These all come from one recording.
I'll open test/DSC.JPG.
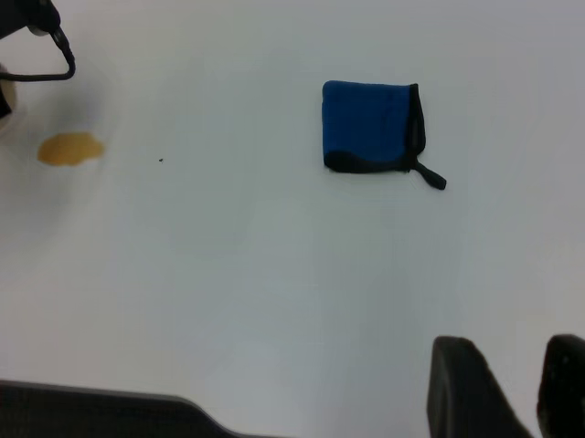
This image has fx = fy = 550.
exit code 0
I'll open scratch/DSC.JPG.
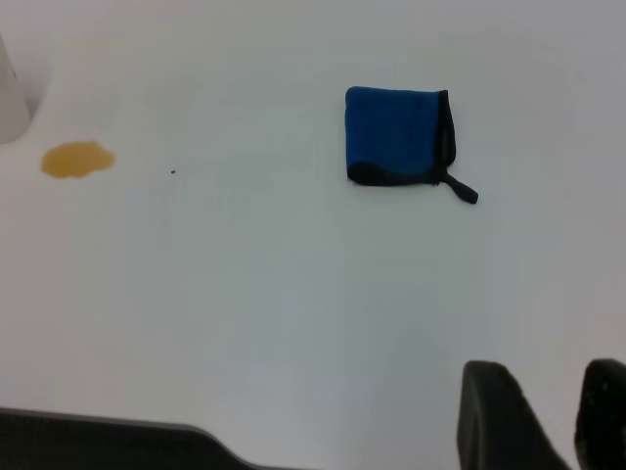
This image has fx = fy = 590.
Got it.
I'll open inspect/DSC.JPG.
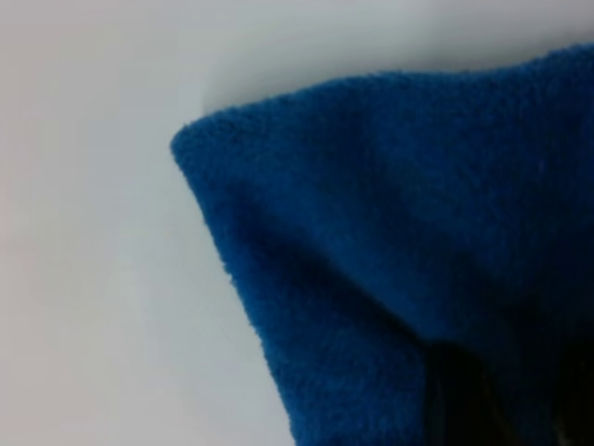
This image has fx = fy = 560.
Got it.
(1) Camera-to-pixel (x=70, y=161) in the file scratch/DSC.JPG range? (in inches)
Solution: Roughly 23.4 inches.
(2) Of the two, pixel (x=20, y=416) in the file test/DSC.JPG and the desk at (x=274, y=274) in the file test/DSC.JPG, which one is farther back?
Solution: Probably the desk at (x=274, y=274) in the file test/DSC.JPG.
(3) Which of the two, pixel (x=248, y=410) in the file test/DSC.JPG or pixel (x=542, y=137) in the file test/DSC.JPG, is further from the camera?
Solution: Pixel (x=542, y=137) in the file test/DSC.JPG.
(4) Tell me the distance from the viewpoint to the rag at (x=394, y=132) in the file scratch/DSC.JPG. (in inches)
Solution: It's 23.6 inches away.
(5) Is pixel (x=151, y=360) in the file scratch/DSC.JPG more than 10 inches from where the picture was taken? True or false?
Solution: True.
